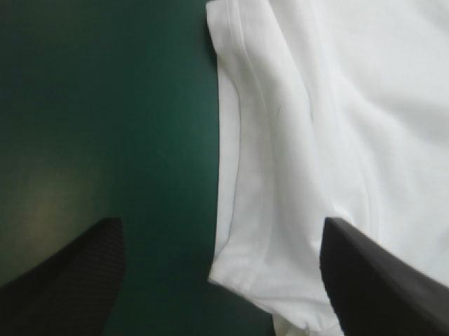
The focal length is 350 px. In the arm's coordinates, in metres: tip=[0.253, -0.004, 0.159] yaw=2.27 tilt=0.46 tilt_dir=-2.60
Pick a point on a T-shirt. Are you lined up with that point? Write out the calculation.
T-shirt: at (330, 126)
Spot straight below the gripper: (213, 217)
Error right in the image ≈ 0.068 m
Error up in the image ≈ 0.051 m
Image right, in the arm's axes = (cos(yaw), sin(yaw)) = (cos(2.27), sin(2.27)) = (-0.644, 0.765)
Image up, in the arm's axes = (-sin(yaw), cos(yaw)) = (-0.765, -0.644)
Move = error right · image right + error up · image up = 0.068 · (-0.644, 0.765) + 0.051 · (-0.765, -0.644) = (-0.083, 0.019) m
Goal = tip + move = (0.253, -0.004) + (-0.083, 0.019) = (0.170, 0.015) m
Distance to move = √((-0.083)² + 0.019²) = 0.085 m
Lined up (within 0.02 m)? 0.085 ≥ 0.02, so no
